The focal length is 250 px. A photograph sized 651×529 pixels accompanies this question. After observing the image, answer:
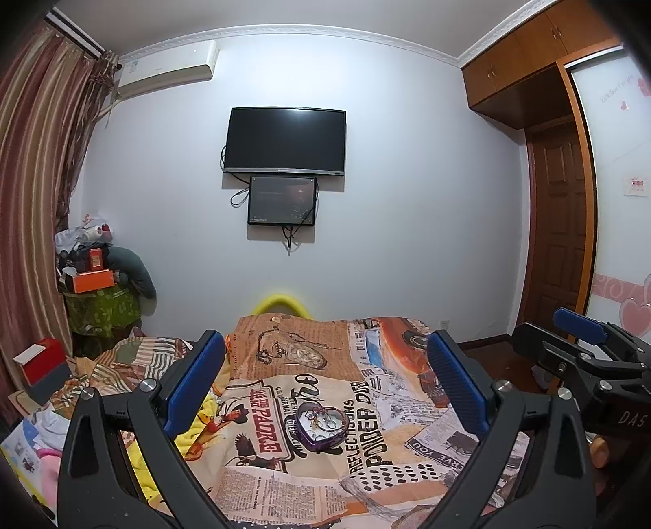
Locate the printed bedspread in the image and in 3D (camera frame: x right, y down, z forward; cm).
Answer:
(366,460), at (6.5, 31.8, 30.5)

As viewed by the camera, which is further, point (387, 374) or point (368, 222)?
point (368, 222)

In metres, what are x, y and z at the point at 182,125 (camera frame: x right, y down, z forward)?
(-0.994, -0.944, 1.330)

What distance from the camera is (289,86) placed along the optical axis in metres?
1.389

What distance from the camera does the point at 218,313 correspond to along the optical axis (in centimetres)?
153.8

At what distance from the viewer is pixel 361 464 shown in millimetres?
297

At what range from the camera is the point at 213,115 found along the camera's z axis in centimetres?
135.4

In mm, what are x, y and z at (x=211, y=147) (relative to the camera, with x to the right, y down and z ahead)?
(-746, -744, 1387)

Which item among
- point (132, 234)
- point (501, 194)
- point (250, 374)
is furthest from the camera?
point (501, 194)

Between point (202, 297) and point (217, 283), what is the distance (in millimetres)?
158

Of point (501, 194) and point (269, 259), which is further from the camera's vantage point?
point (501, 194)

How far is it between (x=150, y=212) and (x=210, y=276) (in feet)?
2.081

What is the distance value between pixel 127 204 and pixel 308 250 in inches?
53.82

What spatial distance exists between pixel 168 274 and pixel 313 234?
1.030m

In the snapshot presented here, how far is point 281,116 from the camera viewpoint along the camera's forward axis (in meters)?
1.352

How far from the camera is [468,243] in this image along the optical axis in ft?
5.629

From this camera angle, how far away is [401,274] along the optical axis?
1672mm

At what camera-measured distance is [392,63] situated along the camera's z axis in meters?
1.436
